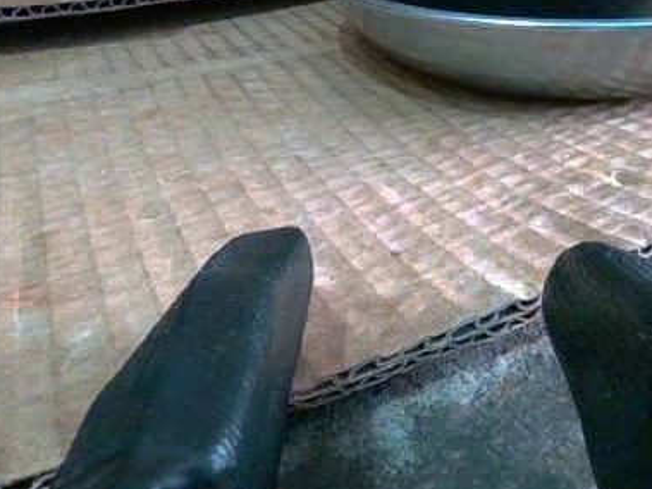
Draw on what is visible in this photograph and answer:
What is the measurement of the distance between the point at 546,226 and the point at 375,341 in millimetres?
46

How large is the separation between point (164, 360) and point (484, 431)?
51 mm

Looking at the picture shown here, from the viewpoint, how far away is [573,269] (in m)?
0.09

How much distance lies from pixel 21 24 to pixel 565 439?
0.25 meters

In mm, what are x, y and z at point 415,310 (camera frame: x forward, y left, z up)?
(116, -15, -11)

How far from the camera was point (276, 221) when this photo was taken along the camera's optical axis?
141 mm

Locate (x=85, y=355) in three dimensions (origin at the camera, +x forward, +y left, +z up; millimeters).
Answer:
(113, 37, -17)

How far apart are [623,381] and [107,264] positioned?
9.4cm

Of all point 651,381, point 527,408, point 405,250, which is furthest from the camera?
point 405,250

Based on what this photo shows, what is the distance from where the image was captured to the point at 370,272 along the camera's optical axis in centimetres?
12.5

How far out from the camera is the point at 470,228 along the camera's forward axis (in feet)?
0.44

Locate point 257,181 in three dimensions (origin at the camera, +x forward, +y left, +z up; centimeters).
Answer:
(15.6, 1.5, 1.4)

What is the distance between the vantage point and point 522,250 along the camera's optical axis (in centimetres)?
12.7

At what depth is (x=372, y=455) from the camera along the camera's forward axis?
10.0 cm

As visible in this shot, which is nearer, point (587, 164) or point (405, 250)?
point (405, 250)

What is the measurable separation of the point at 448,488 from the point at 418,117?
0.349 ft

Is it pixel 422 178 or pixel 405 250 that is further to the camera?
pixel 422 178

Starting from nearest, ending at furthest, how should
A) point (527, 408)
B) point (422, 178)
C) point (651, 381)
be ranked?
point (651, 381) → point (527, 408) → point (422, 178)

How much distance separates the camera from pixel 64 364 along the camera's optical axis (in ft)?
0.37

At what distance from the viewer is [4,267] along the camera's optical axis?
135 mm

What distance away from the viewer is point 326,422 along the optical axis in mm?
105

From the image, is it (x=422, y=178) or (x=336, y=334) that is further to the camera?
(x=422, y=178)

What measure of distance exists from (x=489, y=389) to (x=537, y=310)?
0.061 feet
